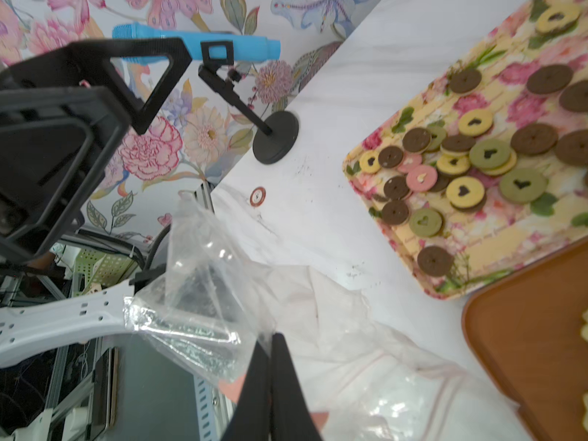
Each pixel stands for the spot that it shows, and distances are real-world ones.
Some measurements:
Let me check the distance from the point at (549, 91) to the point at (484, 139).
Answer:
About 0.061m, straight-line.
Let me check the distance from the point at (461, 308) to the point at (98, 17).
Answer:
About 0.608m, straight-line.
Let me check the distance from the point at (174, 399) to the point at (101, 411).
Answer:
About 0.266m, straight-line.
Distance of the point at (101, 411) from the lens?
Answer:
That's 0.545m.
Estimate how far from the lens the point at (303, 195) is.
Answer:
Approximately 0.419m.
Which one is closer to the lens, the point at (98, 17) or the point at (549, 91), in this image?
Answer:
The point at (549, 91) is closer to the camera.
